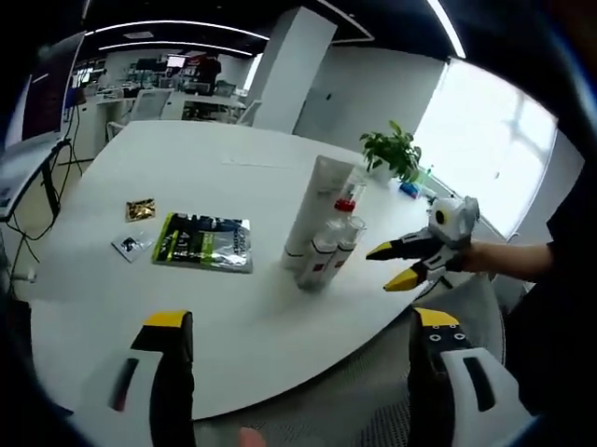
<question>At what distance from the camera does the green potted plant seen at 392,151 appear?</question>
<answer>approx. 933 millimetres</answer>
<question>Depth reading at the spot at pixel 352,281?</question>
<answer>approx. 345 millimetres</answer>
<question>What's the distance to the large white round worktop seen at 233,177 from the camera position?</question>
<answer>approx. 502 millimetres</answer>
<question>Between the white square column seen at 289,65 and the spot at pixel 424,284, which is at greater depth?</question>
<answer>the white square column seen at 289,65</answer>
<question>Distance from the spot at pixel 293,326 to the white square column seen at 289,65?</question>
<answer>approx. 3472 millimetres</answer>
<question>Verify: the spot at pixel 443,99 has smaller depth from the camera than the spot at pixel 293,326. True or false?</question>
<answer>false</answer>
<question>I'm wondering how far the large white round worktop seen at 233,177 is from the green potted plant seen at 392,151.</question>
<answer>approx. 838 millimetres</answer>
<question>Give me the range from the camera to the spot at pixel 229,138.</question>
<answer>approx. 769 millimetres</answer>
